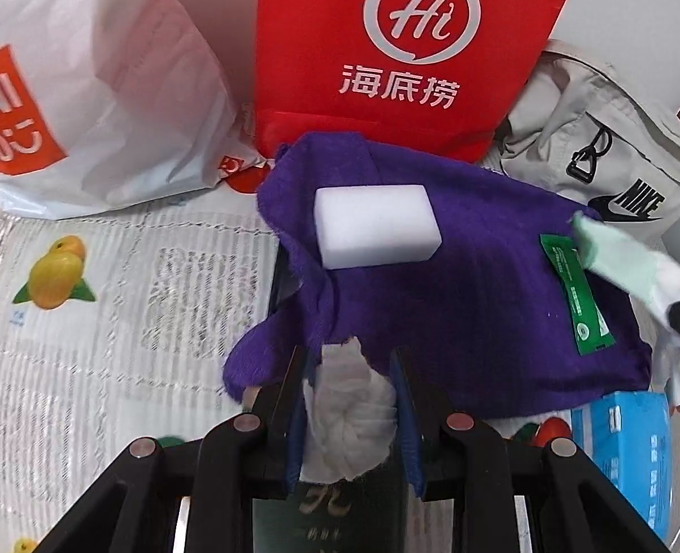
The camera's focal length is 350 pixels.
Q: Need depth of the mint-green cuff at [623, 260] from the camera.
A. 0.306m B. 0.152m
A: B.
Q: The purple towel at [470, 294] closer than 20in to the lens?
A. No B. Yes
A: B.
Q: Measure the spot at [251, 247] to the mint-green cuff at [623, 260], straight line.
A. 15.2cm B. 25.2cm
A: B.
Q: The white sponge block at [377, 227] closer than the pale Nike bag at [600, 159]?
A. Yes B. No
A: A.
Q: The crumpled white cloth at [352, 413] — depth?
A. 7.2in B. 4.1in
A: B.
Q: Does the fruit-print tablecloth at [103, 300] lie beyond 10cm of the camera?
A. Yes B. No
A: A.
